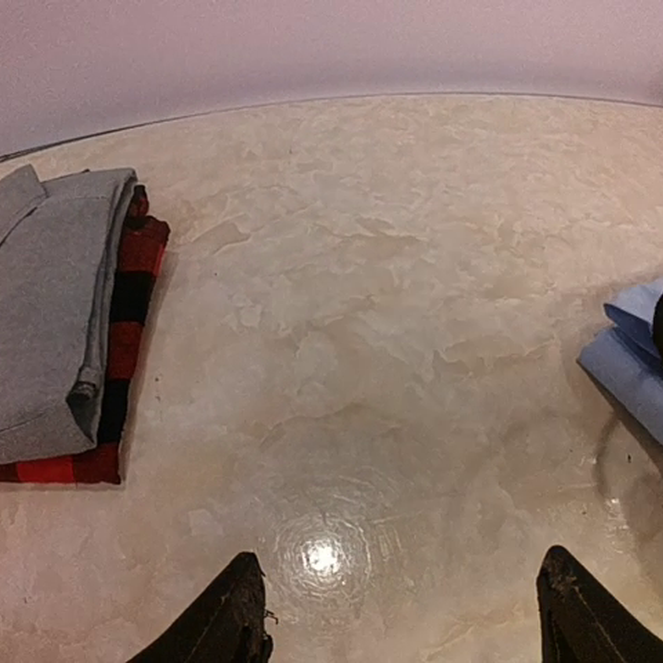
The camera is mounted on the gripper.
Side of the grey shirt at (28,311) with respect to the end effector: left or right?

left

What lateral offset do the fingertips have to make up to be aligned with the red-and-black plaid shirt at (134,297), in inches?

6 inches left

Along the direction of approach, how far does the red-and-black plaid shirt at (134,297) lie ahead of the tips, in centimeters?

~19 centimeters

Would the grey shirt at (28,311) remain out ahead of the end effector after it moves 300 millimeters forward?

no

